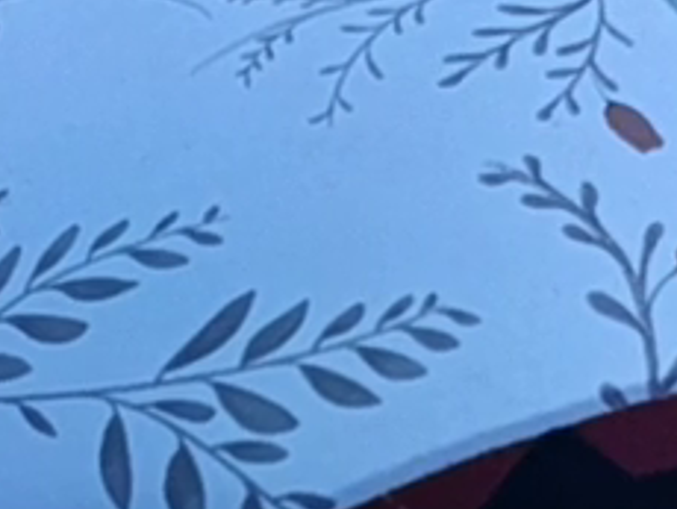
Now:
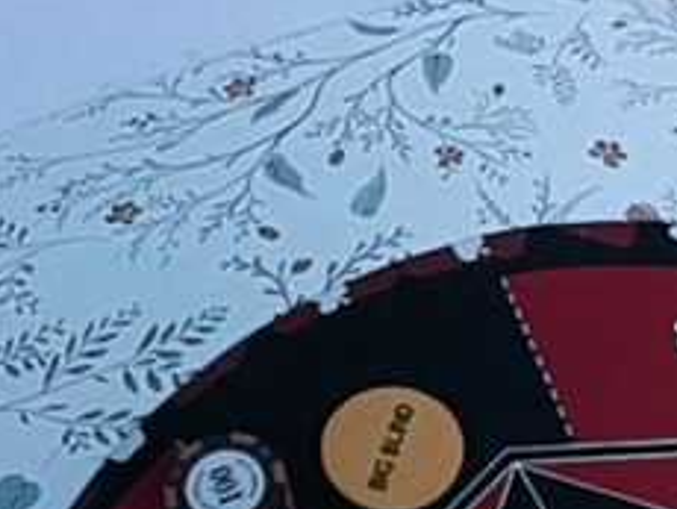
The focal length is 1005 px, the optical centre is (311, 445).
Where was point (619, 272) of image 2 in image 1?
out of view
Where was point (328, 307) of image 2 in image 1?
out of view
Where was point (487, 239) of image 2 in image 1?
out of view
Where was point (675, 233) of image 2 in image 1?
out of view
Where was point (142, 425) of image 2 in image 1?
out of view
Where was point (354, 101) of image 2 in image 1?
out of view
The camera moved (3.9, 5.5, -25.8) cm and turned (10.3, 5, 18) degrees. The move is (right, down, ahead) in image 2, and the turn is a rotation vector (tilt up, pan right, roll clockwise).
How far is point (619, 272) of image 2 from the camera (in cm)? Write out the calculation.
Match in image 1: out of view, so can't triangulate
Estimated depth ≈ 37.6 cm
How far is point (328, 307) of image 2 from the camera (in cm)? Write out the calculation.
Match in image 1: out of view, so can't triangulate
Estimated depth ≈ 37.8 cm
